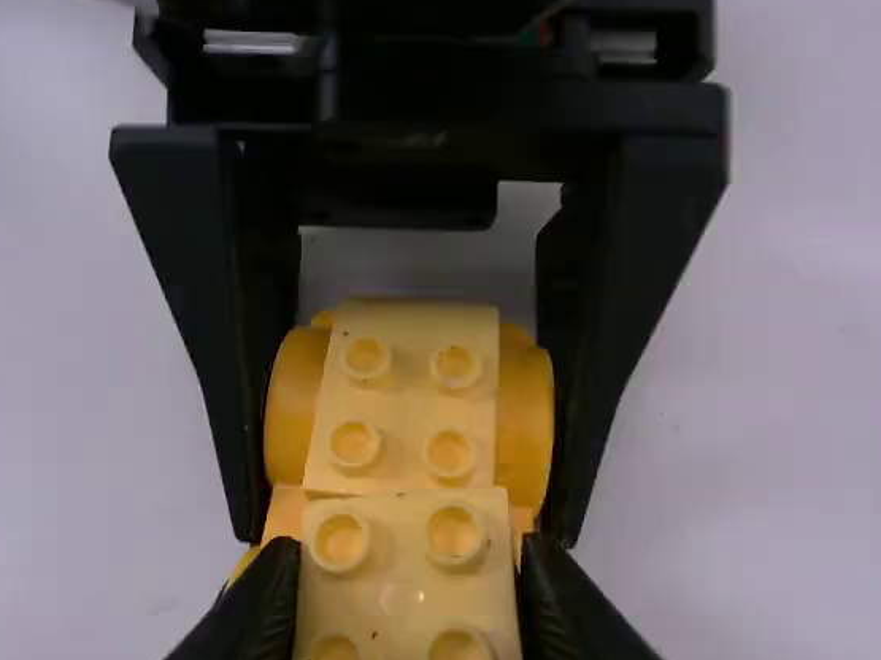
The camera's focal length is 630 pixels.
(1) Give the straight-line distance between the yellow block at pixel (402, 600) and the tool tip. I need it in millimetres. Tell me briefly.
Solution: Right now, the yellow block at pixel (402, 600) is 8 mm from the gripper tips.
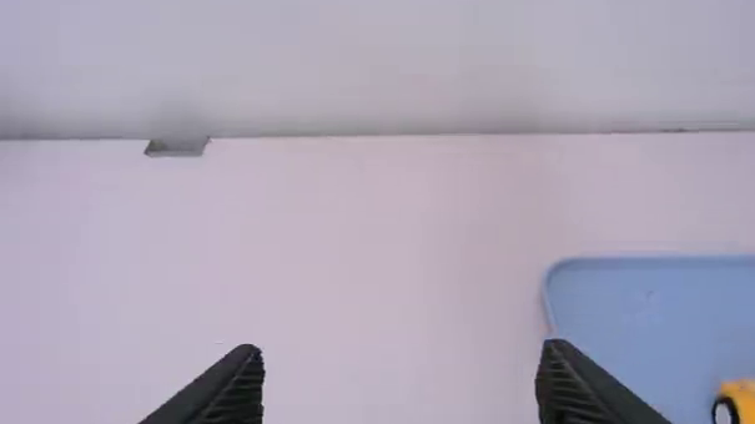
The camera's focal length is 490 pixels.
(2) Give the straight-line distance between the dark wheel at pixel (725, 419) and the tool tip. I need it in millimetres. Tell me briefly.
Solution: Right now, the dark wheel at pixel (725, 419) is 339 mm from the gripper tips.
